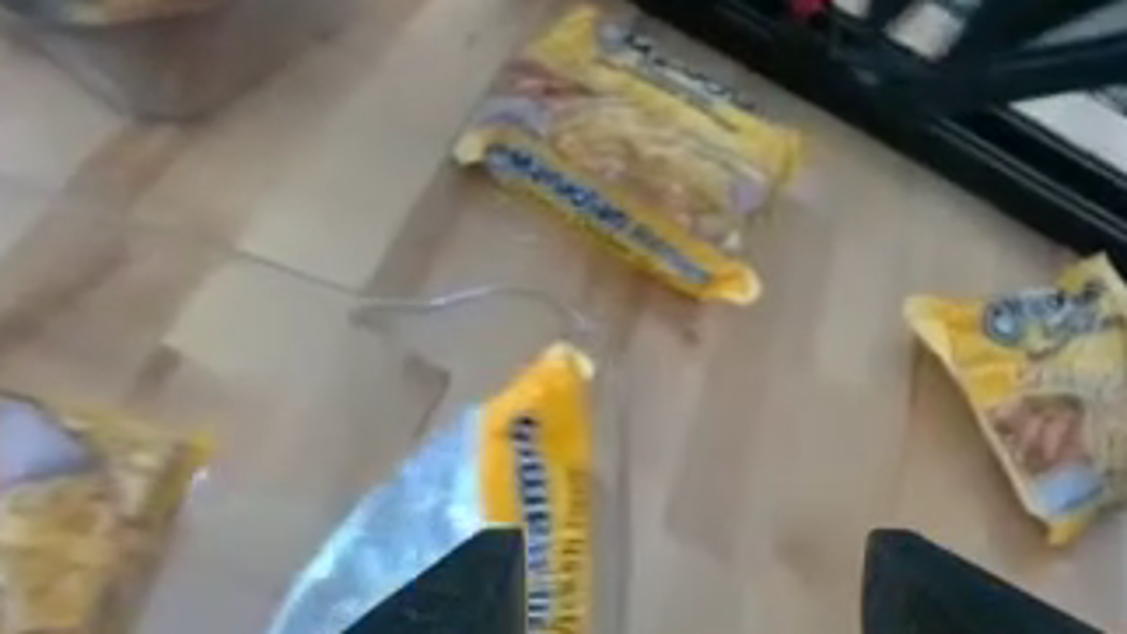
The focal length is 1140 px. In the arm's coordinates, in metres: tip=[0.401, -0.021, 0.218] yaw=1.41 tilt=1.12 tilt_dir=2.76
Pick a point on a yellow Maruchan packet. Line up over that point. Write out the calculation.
Yellow Maruchan packet: at (610, 134)
Spot straight below the gripper: below the image
Gap right in the image ≈ 0.071 m
Gap up in the image ≈ 0.317 m
Image right, in the arm's axes = (cos(yaw), sin(yaw)) = (cos(1.41), sin(1.41)) = (0.160, 0.987)
Image up, in the arm's axes = (-sin(yaw), cos(yaw)) = (-0.987, 0.160)
Move = gap right * image right + gap up * image up = 0.071 * (0.160, 0.987) + 0.317 * (-0.987, 0.160) = (-0.302, 0.121) m
Goal = tip + move = (0.401, -0.021) + (-0.302, 0.121) = (0.099, 0.100) m
Distance to move = sqrt((-0.302)^2 + 0.121^2) = 0.325 m
Lined up already (within 0.02 m)? 0.325 >= 0.02, so no
